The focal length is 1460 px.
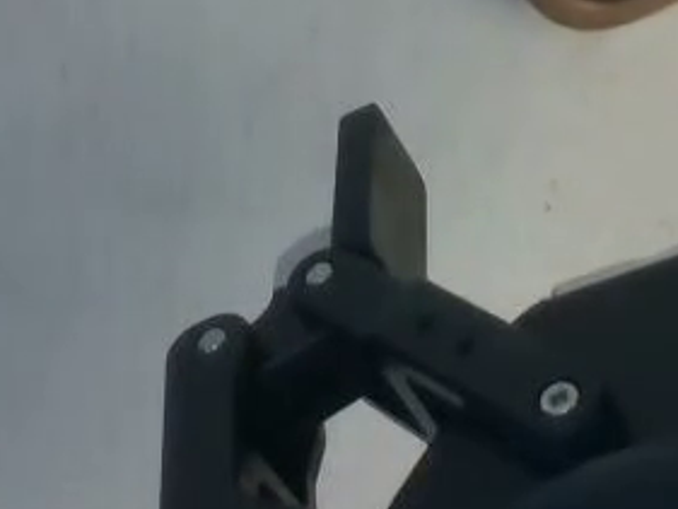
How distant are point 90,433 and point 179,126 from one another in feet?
0.351

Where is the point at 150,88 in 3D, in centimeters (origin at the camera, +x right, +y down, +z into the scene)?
(-4.6, -4.1, 36.3)

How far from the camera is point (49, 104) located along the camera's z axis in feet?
1.197

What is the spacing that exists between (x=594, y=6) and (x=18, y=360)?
188mm

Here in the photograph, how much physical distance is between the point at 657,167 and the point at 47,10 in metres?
0.159

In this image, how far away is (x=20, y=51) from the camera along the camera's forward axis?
35.6 cm

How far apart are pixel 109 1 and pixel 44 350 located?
0.110 meters

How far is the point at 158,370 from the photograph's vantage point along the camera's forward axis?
41.6cm

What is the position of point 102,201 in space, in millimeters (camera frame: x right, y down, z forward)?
(-61, -14, 382)

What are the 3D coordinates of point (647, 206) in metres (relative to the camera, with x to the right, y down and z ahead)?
(0.083, -0.013, 0.388)

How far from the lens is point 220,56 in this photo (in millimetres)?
358

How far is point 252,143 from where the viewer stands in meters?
0.373

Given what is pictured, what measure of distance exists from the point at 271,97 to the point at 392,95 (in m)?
0.030

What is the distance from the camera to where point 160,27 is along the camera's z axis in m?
0.353

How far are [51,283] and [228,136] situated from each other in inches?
2.61

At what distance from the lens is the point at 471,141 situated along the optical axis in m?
0.374

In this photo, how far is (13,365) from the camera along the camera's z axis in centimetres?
41.3

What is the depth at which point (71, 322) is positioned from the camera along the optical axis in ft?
1.329
